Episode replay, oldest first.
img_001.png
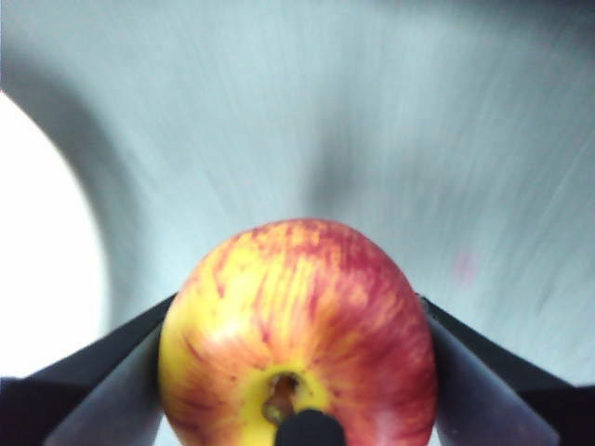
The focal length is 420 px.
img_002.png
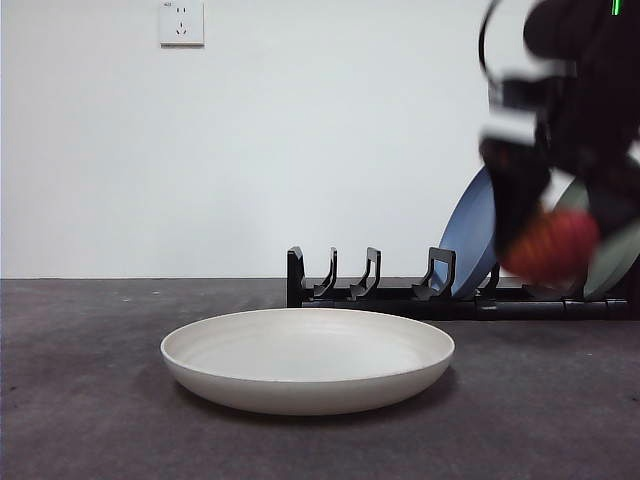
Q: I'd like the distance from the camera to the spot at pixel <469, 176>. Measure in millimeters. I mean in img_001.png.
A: 202
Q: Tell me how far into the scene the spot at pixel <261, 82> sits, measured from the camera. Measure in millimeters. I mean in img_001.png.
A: 210
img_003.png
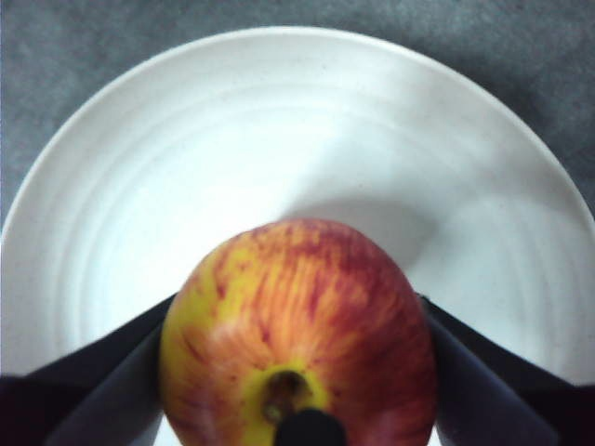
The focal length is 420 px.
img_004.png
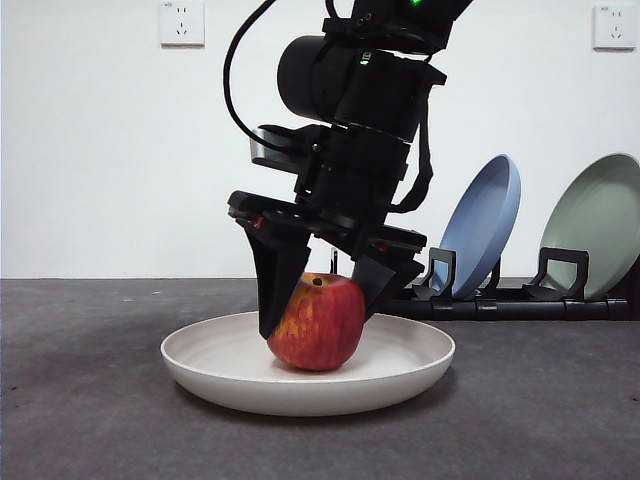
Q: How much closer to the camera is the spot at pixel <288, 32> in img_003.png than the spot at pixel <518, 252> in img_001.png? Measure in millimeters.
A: 76
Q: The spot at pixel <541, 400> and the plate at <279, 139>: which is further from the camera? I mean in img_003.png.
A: plate at <279, 139>
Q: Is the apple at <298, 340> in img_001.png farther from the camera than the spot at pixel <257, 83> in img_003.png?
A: no
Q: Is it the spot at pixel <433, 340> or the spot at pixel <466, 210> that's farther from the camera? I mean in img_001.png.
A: spot at pixel <466, 210>
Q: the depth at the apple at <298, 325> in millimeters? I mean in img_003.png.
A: 84
